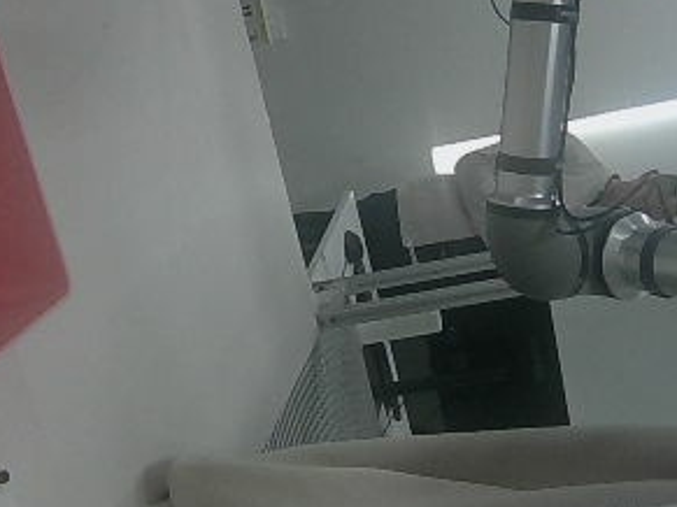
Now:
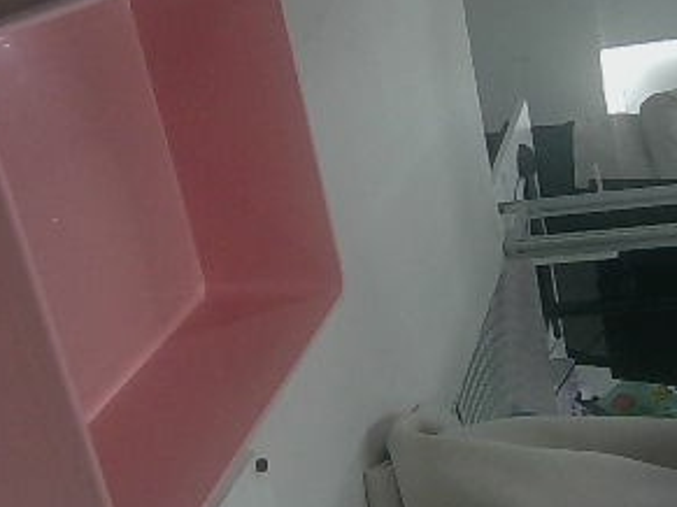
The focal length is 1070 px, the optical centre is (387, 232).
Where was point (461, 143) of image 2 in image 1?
[260, 209]
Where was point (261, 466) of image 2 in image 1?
[2, 478]
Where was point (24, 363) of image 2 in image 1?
out of view
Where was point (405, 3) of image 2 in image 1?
[189, 73]
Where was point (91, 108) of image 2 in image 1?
out of view
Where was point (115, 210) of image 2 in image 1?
out of view
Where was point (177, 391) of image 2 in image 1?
out of view
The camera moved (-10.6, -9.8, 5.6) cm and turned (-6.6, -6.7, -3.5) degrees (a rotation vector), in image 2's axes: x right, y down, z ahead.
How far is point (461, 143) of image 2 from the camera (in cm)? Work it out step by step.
Same point in image 1: (260, 209)
Lens distortion: small
Without the rotation = (260, 209) rotated by (6.6, 6.7, 3.5) degrees = (391, 81)
Disparity in x = 391 - 461 = -70 px
Pixels from centre = 391 - 387 = 4 px
Depth = (focal length * move right - pixels from centre * move ahead) / disparity = (1070 * (-10.6) - 4 * 5.6) / (-70) = (-11342 - 22.4) / (-70) = -11364.4 / (-70) = 162.3 cm
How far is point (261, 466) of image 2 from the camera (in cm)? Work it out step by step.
Same point in image 1: (2, 478)
Lens distortion: small
Without the rotation = (2, 478) rotated by (6.6, 6.7, 3.5) degrees = (134, 326)
Disparity in y = 326 - 466 = -140 px
Pixels from centre = 326 - 232 = 94 px
Depth = (focal length * move down - pixels from centre * move ahead) / disparity = (1070 * (-9.8) - 94 * 5.6) / (-140) = (-10486 - 526.4) / (-140) = -11012.4 / (-140) = 78.7 cm
